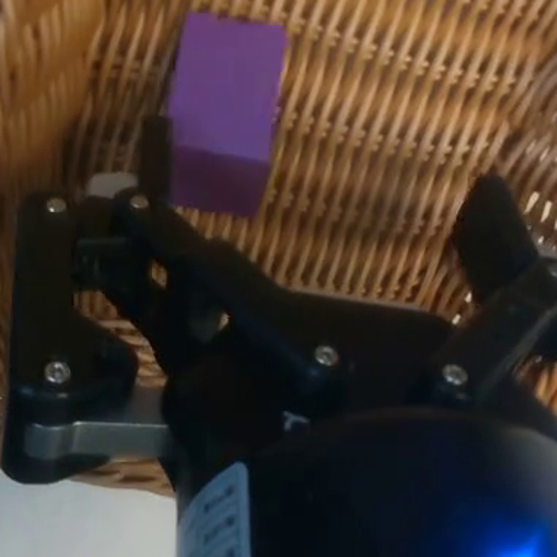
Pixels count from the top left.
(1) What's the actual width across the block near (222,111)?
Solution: 3.1 cm
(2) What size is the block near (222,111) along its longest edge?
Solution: 5.8 cm
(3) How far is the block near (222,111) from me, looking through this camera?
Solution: 24.5 cm
